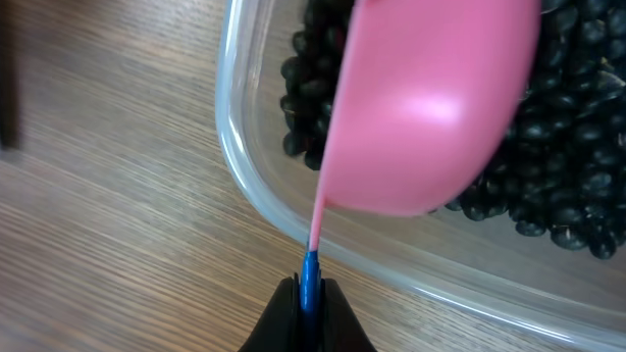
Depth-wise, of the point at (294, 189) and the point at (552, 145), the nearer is the point at (552, 145).
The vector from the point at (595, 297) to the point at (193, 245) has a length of 21.5 cm.
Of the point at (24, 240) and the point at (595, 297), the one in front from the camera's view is the point at (595, 297).
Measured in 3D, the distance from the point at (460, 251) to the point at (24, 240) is 29.2 cm.
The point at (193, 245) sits 20.3 cm from the camera.
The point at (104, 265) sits 22.6 cm from the camera.
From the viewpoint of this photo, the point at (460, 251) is 16.7 cm away.
